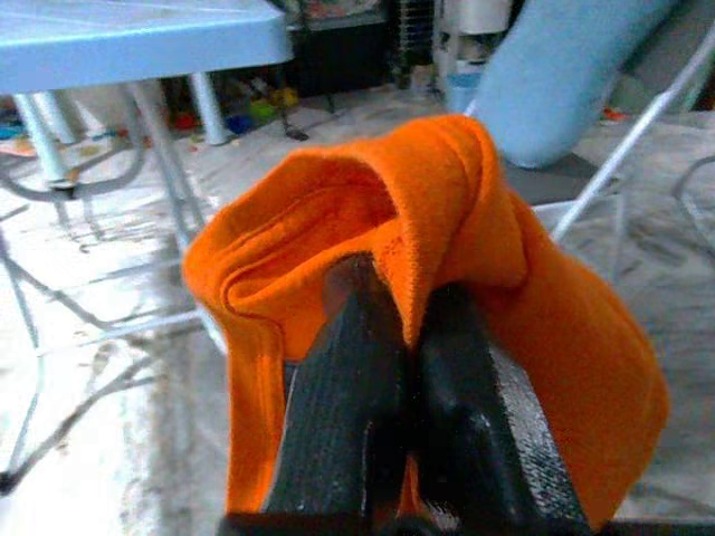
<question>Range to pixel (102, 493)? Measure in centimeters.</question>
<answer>82.7 centimeters</answer>
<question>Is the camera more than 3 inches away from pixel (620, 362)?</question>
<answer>yes</answer>
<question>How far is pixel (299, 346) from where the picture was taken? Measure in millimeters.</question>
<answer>114 millimeters</answer>
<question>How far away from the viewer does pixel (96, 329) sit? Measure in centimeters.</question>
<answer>115.3 centimeters</answer>
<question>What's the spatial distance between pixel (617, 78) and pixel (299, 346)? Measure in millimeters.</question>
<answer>835 millimeters</answer>
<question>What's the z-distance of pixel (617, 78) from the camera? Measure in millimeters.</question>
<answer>741 millimeters</answer>
